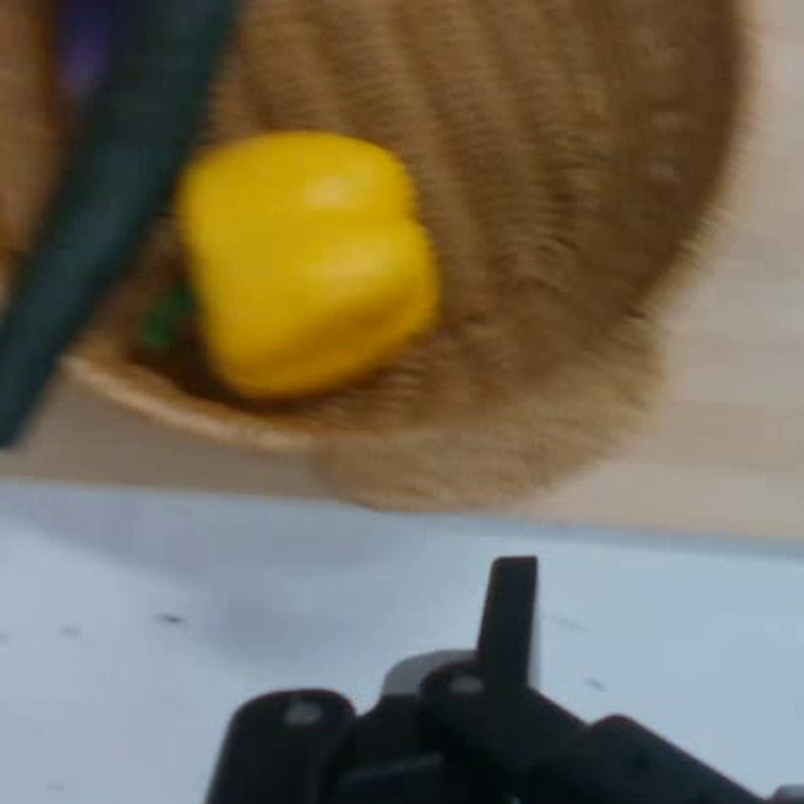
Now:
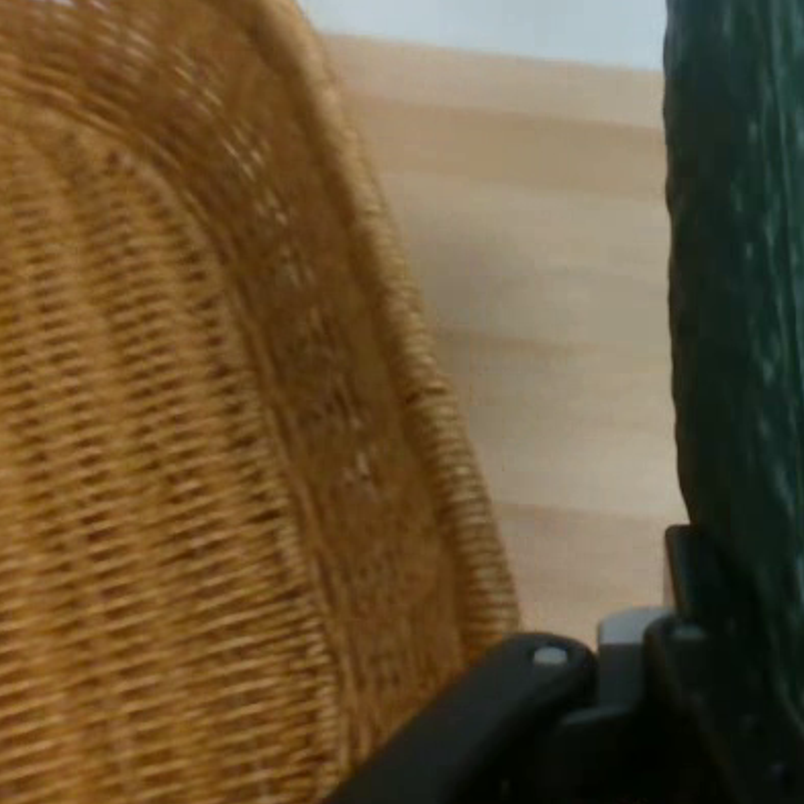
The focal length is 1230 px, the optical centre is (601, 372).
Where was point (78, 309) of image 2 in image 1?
out of view
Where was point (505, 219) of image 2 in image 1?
out of view
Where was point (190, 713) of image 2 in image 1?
[506, 94]
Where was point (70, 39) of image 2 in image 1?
out of view
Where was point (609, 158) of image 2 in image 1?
out of view
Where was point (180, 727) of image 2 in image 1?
[500, 103]
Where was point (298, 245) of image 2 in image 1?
out of view
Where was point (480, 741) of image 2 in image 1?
on the gripper
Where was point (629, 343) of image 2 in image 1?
out of view
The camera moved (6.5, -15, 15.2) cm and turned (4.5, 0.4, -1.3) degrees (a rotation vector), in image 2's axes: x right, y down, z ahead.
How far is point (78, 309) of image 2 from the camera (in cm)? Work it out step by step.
In image 1: out of view, so can't triangulate
Estimated depth ~ 33.3 cm
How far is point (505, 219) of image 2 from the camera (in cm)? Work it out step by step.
In image 1: out of view, so can't triangulate
Estimated depth ~ 35.6 cm
